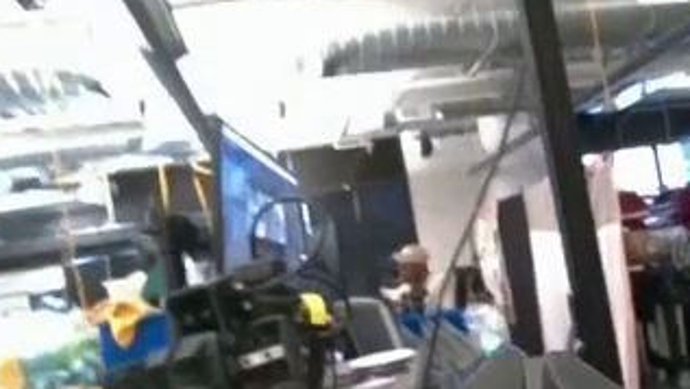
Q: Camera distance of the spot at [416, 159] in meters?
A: 5.29
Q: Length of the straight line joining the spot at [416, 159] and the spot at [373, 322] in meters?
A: 3.22
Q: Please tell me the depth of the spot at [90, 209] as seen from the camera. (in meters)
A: 5.28
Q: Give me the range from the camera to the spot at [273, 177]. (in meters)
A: 1.57
